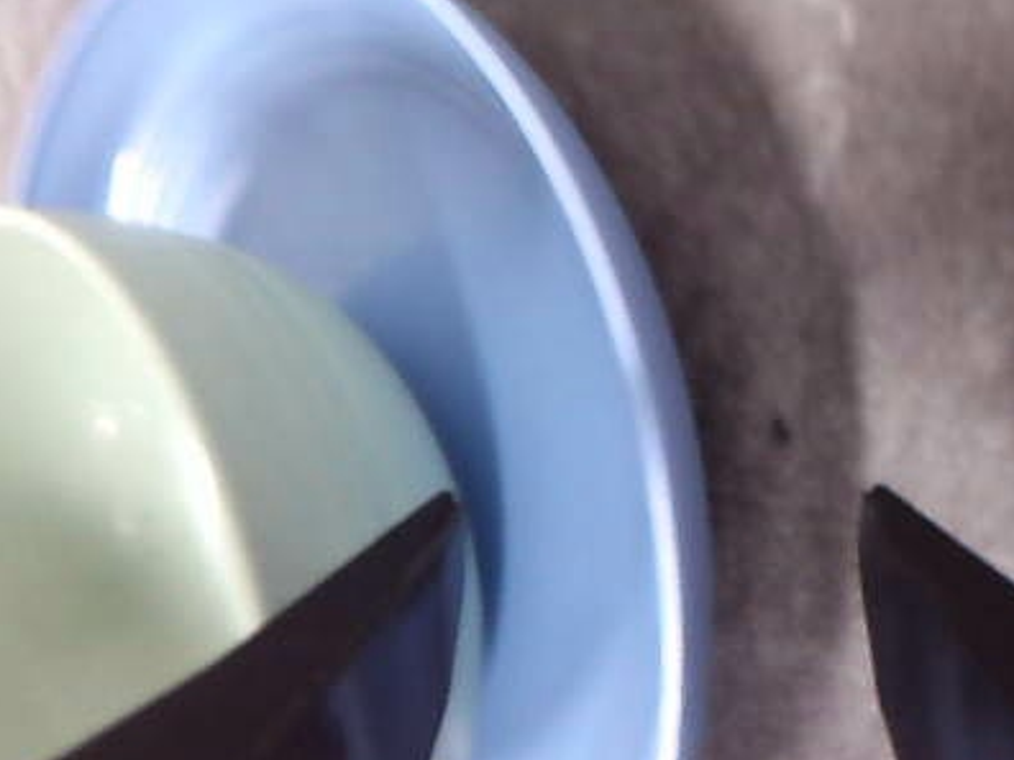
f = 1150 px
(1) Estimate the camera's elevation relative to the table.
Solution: 13.2 cm
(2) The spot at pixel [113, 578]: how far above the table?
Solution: 3.2 cm
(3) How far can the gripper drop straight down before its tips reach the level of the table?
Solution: 3.9 cm
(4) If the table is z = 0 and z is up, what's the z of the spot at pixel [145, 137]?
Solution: 1.8 cm
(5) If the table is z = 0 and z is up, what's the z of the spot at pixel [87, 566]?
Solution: 3.5 cm
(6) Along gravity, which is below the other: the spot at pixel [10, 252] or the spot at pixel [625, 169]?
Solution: the spot at pixel [625, 169]
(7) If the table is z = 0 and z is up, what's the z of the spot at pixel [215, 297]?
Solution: 5.0 cm
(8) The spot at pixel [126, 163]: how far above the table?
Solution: 1.9 cm
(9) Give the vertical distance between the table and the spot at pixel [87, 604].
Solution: 3.6 cm
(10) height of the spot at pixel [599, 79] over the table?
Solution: 0.0 cm
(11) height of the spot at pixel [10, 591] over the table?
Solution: 4.7 cm
